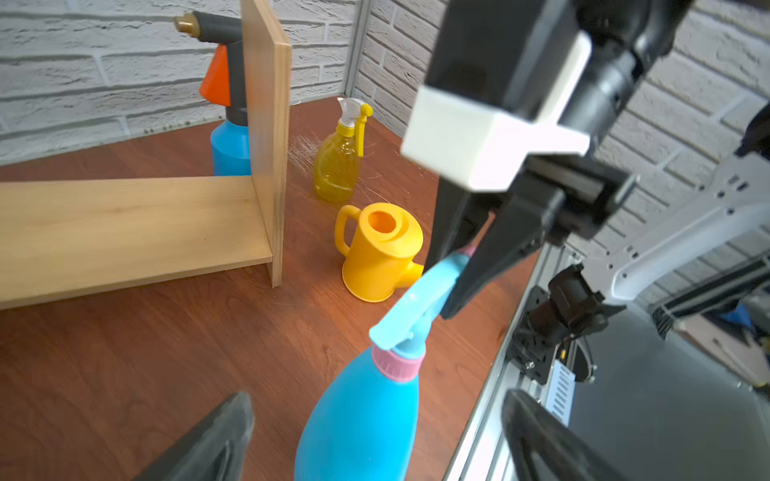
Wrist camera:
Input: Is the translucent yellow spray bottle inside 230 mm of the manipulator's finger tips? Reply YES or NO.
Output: NO.
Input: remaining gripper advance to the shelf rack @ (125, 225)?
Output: The forward offset of the shelf rack from the gripper's fingertips along the approach axis is 221 mm.
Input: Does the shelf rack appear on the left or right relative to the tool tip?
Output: Compared with the jaws, the shelf rack is off to the left.
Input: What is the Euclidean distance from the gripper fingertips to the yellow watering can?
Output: The yellow watering can sits 260 mm from the gripper's fingertips.
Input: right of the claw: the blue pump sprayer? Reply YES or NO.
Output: NO.
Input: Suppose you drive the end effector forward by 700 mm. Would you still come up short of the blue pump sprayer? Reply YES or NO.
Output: NO.
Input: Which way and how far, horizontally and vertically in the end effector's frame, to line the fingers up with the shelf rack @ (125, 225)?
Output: To center the shelf rack @ (125, 225) on the tool axis, the gripper moves 286 mm to the left and 27 mm down.
